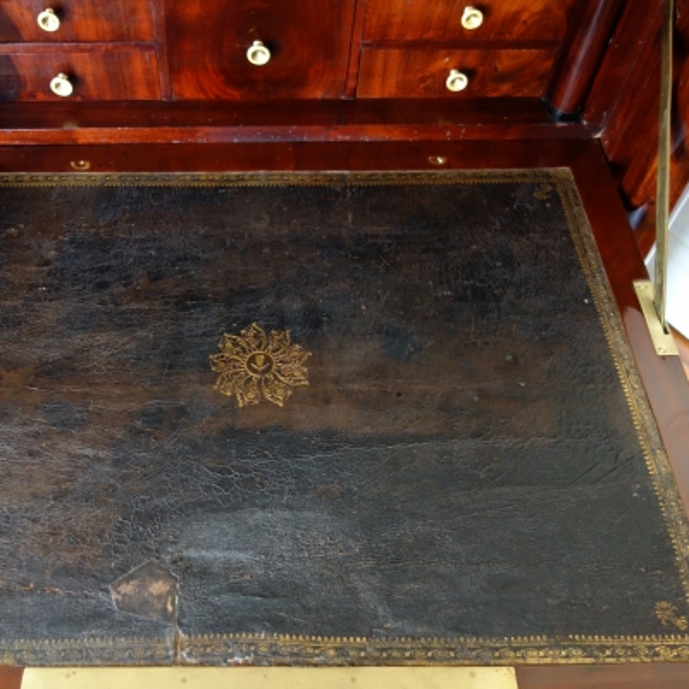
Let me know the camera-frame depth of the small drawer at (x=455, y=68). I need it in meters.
1.55

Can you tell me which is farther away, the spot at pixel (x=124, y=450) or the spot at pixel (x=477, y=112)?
spot at pixel (x=477, y=112)

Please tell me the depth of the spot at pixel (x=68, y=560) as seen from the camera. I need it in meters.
1.26

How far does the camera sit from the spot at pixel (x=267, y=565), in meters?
1.25

